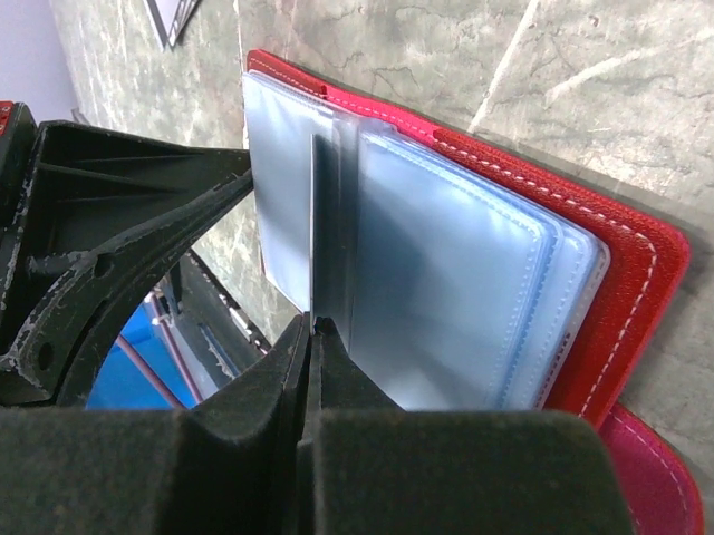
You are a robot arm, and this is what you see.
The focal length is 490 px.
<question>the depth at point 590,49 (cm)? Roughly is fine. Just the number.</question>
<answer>9</answer>
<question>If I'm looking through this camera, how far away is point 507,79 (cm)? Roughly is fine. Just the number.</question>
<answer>10</answer>
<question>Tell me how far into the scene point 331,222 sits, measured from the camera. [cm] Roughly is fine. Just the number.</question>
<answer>15</answer>
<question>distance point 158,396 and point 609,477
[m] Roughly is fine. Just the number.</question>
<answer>0.57</answer>
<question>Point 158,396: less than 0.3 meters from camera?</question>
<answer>no</answer>
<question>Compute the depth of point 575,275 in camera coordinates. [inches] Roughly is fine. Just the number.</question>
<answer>4</answer>
